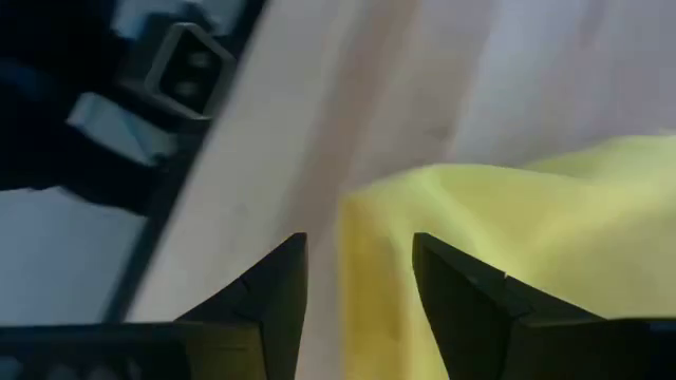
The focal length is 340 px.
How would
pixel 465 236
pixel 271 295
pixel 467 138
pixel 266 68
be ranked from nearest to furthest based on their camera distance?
pixel 271 295 < pixel 465 236 < pixel 467 138 < pixel 266 68

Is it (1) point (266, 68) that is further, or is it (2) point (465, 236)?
(1) point (266, 68)

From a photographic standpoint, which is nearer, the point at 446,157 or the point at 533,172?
the point at 533,172

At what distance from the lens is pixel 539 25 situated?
0.578ft

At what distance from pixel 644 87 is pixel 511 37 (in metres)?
0.064

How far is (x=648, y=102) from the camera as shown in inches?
6.15

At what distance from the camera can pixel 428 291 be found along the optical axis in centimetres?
9.6

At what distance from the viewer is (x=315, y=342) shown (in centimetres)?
18.0

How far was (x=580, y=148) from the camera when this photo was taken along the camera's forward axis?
16.1cm

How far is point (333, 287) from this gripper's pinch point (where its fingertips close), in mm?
81

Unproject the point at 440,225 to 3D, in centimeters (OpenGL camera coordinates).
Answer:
(4.8, -1.6, -15.8)

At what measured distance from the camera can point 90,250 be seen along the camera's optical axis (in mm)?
235

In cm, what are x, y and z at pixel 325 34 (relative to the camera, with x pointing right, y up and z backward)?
(-0.7, 9.7, -21.2)

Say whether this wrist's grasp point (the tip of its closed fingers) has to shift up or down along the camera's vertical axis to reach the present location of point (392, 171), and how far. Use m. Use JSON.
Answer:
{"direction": "up", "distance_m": 0.029}

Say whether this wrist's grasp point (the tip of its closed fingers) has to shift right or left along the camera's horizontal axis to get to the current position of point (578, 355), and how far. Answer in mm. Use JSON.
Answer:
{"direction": "right", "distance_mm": 23}

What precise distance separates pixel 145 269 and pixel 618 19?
298 millimetres

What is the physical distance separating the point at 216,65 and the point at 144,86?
0.144ft

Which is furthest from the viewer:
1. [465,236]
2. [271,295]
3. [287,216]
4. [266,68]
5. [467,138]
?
[266,68]

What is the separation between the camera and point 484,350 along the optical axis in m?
0.069

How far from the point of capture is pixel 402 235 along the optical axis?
0.537ft

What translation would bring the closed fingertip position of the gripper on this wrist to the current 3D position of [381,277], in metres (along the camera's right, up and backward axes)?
(0.011, -0.023, -0.058)

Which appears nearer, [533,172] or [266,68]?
[533,172]

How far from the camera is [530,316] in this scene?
61mm

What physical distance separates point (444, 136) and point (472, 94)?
27mm

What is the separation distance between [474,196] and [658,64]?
0.344 feet

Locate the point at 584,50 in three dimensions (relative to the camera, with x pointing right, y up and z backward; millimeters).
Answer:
(122, 70, -168)

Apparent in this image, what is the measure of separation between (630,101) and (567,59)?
34 mm
